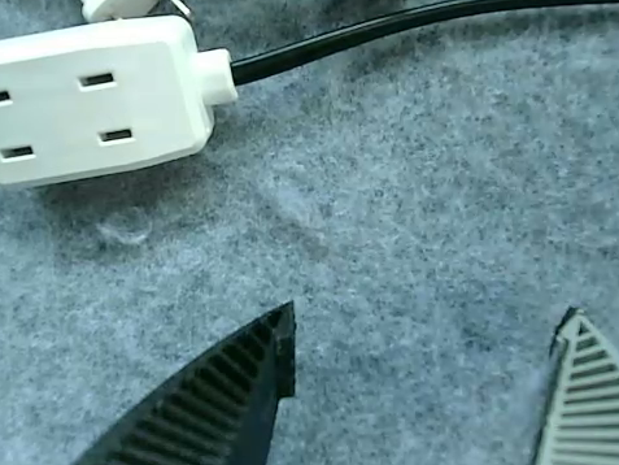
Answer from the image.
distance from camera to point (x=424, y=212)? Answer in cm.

18.3

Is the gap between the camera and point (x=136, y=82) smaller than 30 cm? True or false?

True.

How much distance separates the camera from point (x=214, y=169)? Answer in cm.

19.1

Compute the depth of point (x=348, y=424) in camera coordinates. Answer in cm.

18.1

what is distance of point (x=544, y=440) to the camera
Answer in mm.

89

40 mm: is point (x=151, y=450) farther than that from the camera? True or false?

True.

